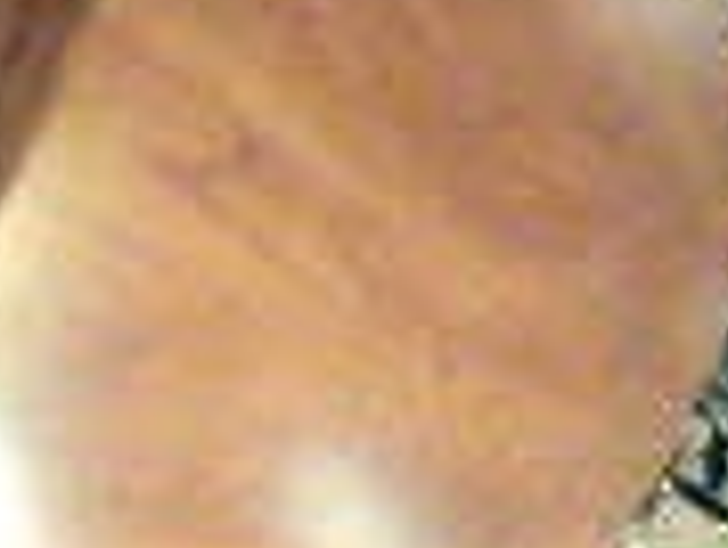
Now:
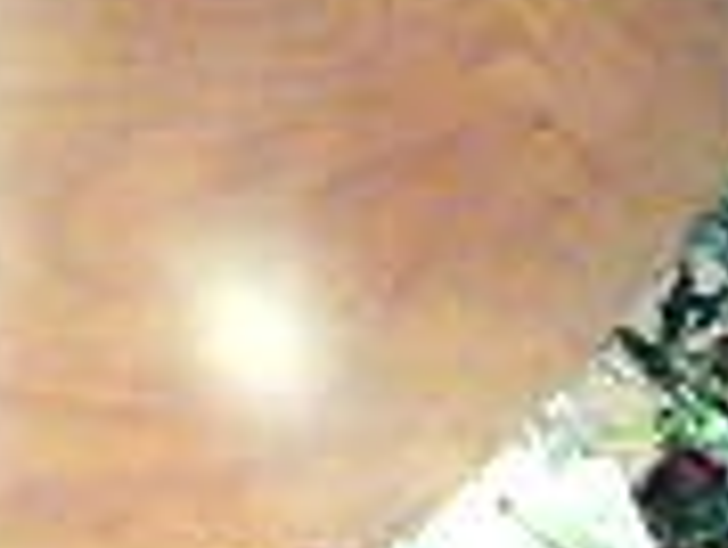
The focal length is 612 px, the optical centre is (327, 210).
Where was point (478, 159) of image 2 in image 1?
[510, 489]
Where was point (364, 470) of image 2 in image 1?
out of view
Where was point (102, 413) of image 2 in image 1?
out of view
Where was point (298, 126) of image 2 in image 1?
[429, 514]
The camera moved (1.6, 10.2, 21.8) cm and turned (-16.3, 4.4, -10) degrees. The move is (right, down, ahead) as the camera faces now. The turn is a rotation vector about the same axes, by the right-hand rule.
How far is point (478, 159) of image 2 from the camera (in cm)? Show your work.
Same point in image 1: (510, 489)
Lens distortion: too large to triangulate
Estimated depth ≈ 19.7 cm
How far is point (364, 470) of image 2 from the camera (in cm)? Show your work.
Same point in image 1: out of view, so can't triangulate
Estimated depth ≈ 29.0 cm
